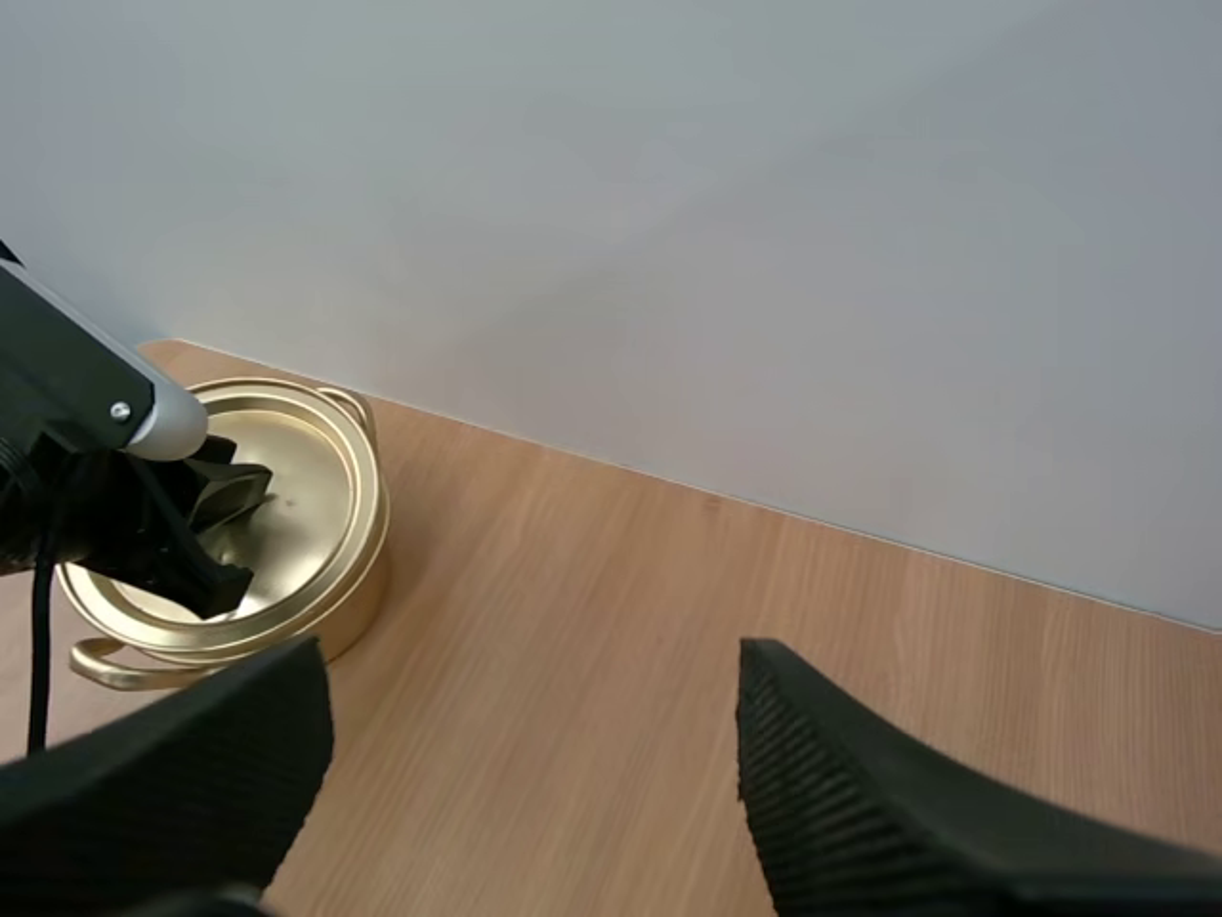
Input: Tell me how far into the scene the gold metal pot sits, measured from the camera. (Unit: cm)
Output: Relative to the camera, the gold metal pot sits at a depth of 42.3 cm.
